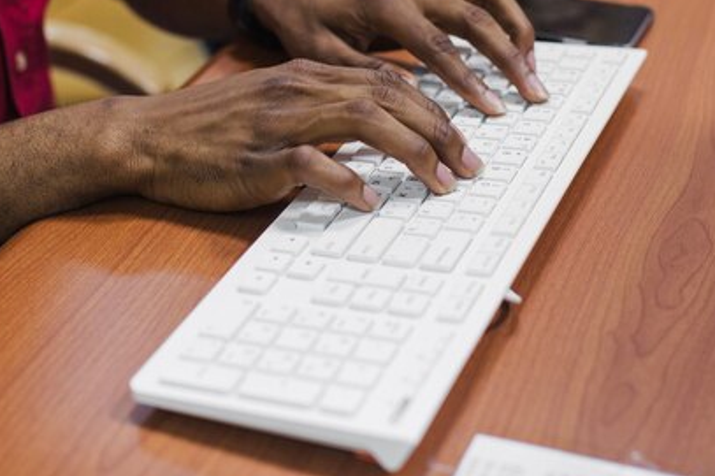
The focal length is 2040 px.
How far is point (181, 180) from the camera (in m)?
1.194
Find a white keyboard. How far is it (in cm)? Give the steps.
Position in the image: (387, 274)
Endpoints: (215, 418), (643, 53)
Apparent size = √((643 - 215)² + (418 - 53)²) = 563 px
Actual size ≈ 30.0 cm
Distance = focal length · actual size / apparent size = 2040 · 30.0 / 563 = 108.7 cm
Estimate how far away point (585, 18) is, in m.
1.383
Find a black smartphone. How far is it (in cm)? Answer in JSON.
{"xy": [580, 18], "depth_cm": 138.1}
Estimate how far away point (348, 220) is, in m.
1.149
